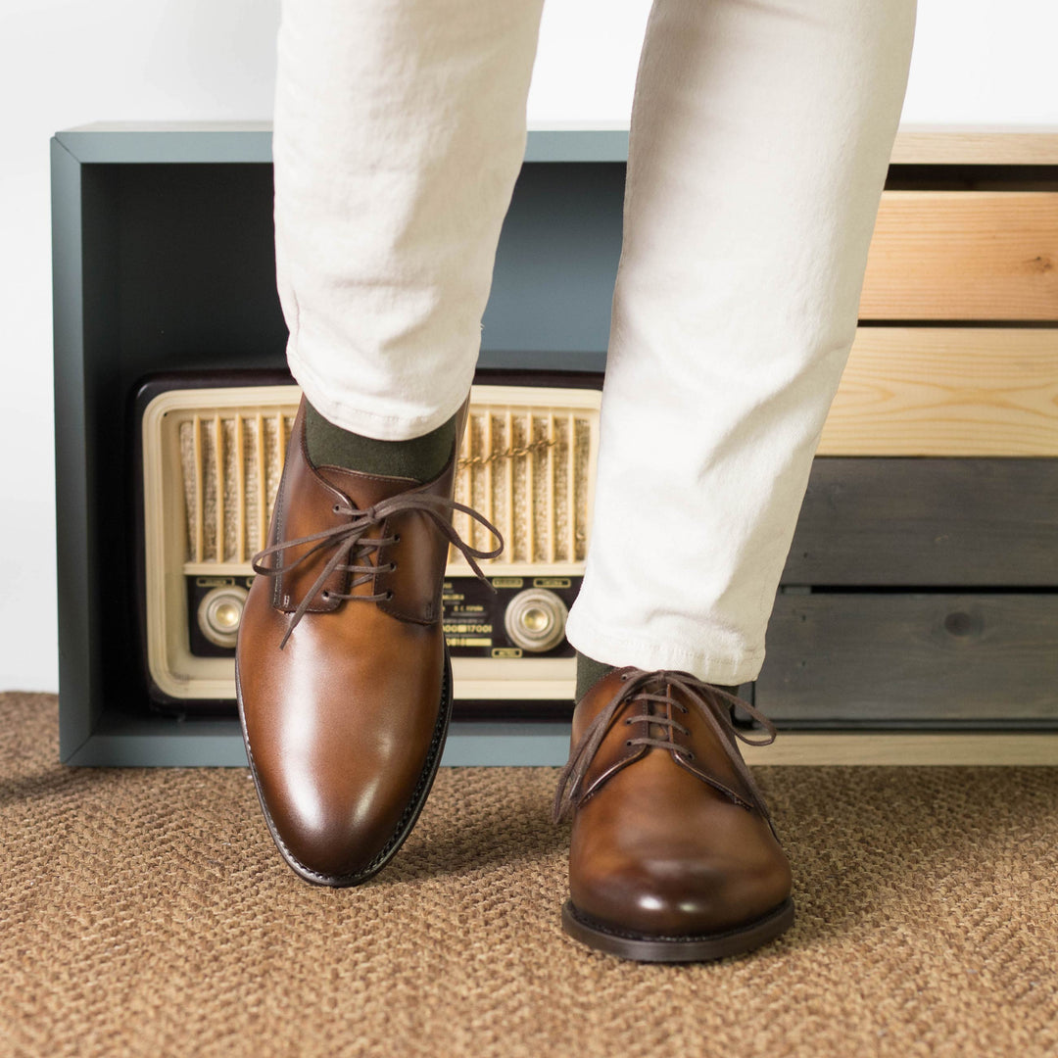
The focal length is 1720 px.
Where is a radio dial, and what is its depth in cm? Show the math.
Position in the image: (536, 620)
Endpoints: (534, 652), (538, 589)
Apparent size = √((538 − 534)² + (652 − 589)²) = 63 px
True size ≈ 4.2 cm
Depth = focal length × true size ÷ apparent size = 1720 × 4.2 ÷ 63 = 114.7 cm
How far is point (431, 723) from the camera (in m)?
0.872
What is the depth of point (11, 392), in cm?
128.3
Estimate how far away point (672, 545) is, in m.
0.828
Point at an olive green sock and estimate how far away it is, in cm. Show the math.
Position in the image: (377, 451)
Endpoints: (305, 441), (450, 457)
Apparent size = √((450 − 305)² + (457 − 441)²) = 146 px
True size ≈ 7.2 cm
Depth = focal length × true size ÷ apparent size = 1720 × 7.2 ÷ 146 = 84.8 cm
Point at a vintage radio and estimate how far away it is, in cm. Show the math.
Position in the image: (236, 499)
Endpoints: (137, 527), (585, 530)
Apparent size = √((585 − 137)² + (530 − 527)²) = 448 px
True size ≈ 28.4 cm
Depth = focal length × true size ÷ apparent size = 1720 × 28.4 ÷ 448 = 109.0 cm
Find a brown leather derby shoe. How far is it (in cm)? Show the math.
Position in the image: (346, 662)
Endpoints: (304, 405), (329, 883)
Apparent size = √((329 − 304)² + (883 − 405)²) = 479 px
True size ≈ 23.9 cm
Depth = focal length × true size ÷ apparent size = 1720 × 23.9 ÷ 479 = 85.8 cm
